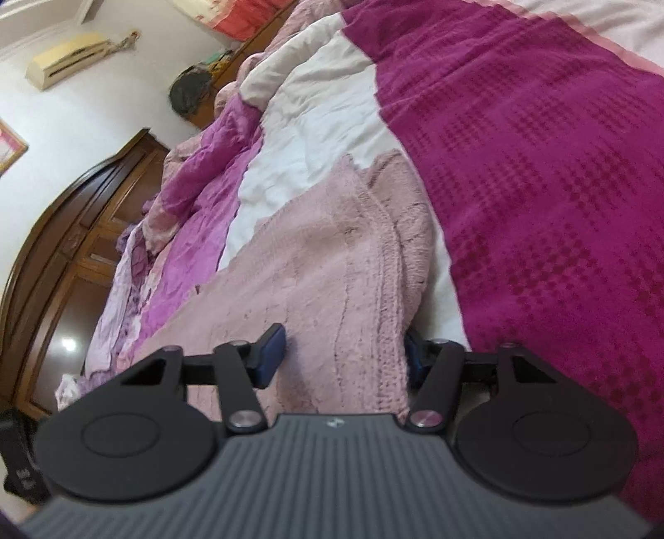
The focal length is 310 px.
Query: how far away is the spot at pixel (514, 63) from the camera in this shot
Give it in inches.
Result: The camera is 6.3 in from the spot at pixel (514, 63).
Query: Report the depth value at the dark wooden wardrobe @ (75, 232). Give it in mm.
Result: Maybe 1160 mm.
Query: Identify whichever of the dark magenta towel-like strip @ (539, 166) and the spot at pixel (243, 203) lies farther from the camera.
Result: My answer is the spot at pixel (243, 203).
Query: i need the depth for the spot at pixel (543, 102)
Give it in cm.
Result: Approximately 13.4 cm.
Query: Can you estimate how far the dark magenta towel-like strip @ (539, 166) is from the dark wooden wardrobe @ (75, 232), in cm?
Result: I get 178.0 cm.
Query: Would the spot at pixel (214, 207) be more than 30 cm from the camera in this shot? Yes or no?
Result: Yes
